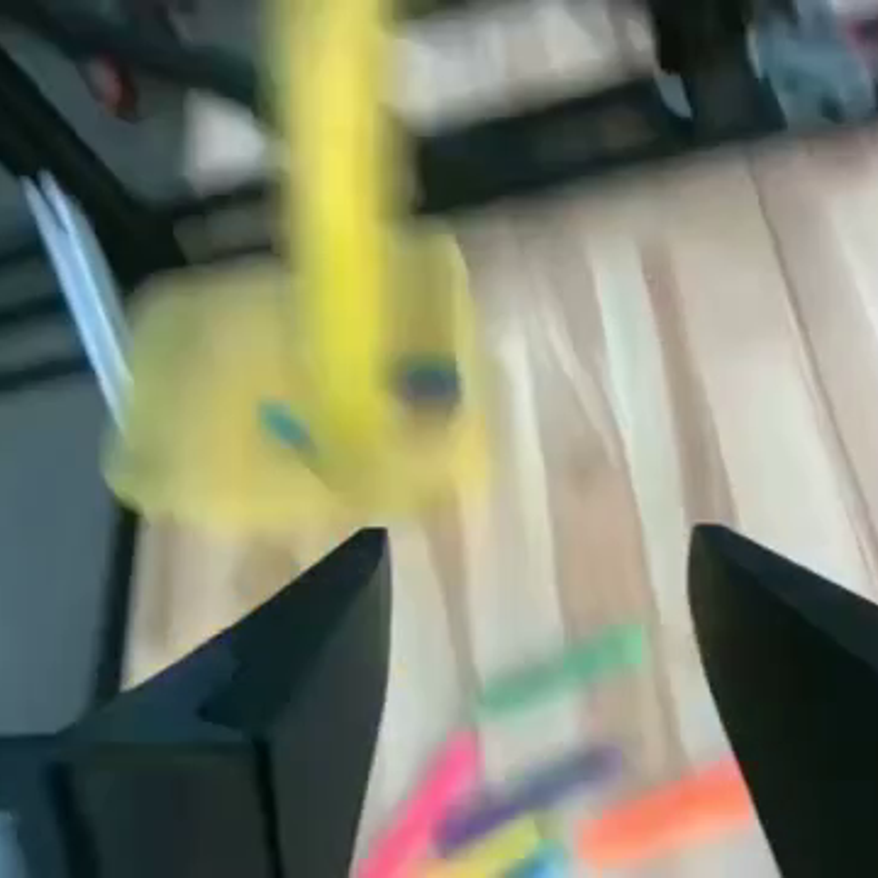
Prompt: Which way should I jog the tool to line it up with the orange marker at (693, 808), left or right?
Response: right

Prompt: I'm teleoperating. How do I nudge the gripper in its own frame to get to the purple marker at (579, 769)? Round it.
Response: right 3 centimetres; down 20 centimetres; forward 17 centimetres

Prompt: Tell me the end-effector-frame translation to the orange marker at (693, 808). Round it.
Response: right 8 centimetres; down 20 centimetres; forward 15 centimetres

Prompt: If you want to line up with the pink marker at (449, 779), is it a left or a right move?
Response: left

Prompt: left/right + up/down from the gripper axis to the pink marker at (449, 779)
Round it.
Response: left 2 centimetres; down 21 centimetres

